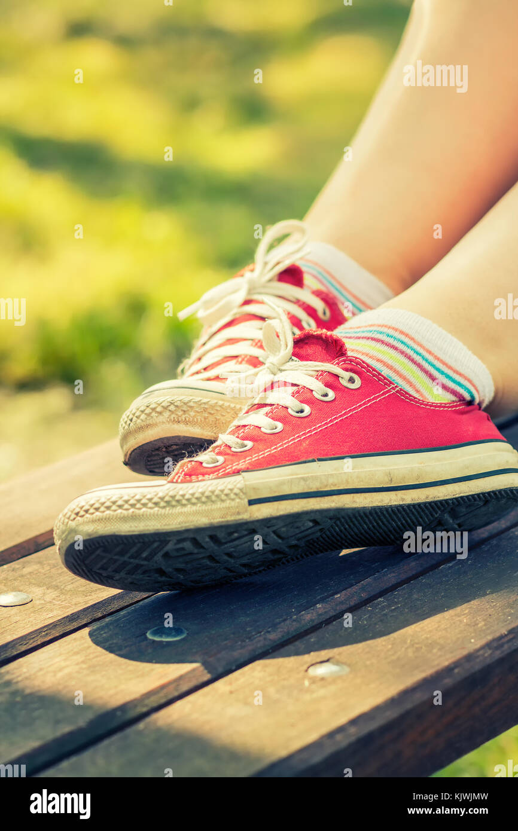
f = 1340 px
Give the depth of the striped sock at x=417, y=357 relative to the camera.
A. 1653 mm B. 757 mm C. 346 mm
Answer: B
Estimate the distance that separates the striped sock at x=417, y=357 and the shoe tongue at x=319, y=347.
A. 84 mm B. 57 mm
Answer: B
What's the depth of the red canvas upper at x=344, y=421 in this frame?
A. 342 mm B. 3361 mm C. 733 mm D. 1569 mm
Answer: C
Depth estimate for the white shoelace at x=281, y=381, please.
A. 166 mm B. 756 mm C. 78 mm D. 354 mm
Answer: B
